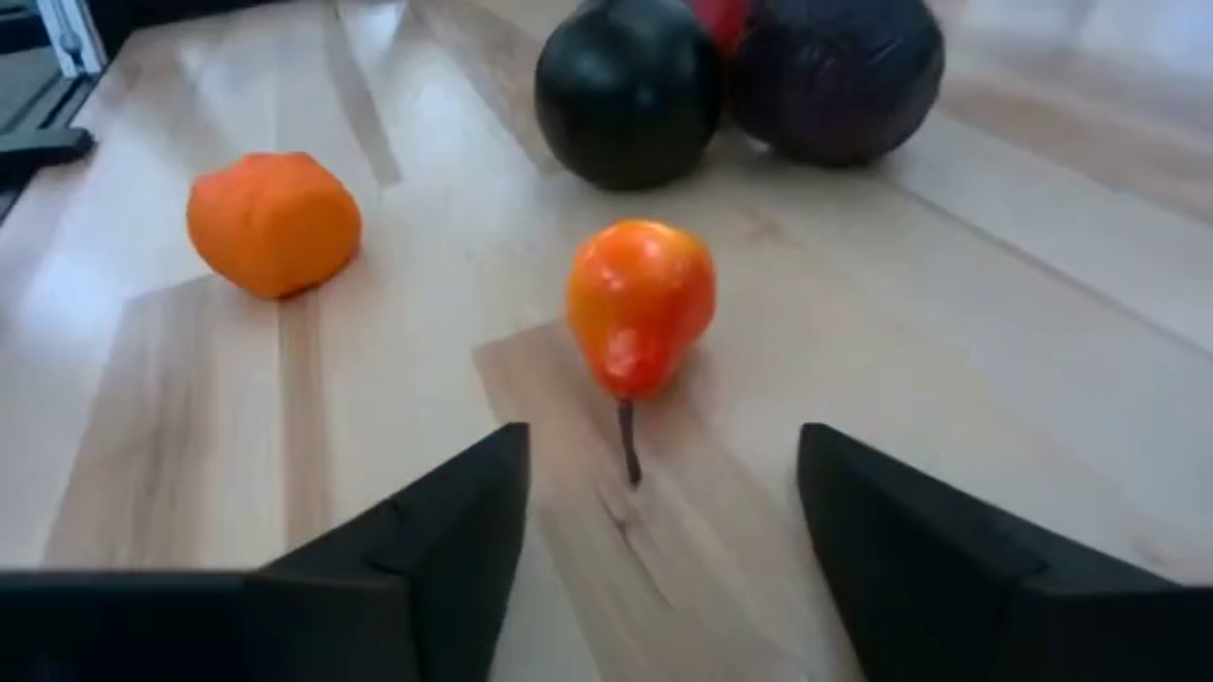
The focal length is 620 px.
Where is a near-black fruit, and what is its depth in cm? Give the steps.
Location: (630, 72)
Opposite edges: (535, 94), (721, 94)
Apparent size = 721 - 535 = 186 px
True size: about 5.3 cm
Distance from the camera = focal length * true size / apparent size = 620 * 5.3 / 186 = 17.7 cm
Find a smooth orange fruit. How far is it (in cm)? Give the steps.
Location: (271, 215)
Opposite edges: (202, 255), (346, 191)
Apparent size = sqrt((346 - 202)^2 + (255 - 191)^2) = 158 px
True size: about 3.9 cm
Distance from the camera = focal length * true size / apparent size = 620 * 3.9 / 158 = 15.3 cm
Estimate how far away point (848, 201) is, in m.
0.16
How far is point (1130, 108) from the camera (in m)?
0.17
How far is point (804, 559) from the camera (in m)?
0.09
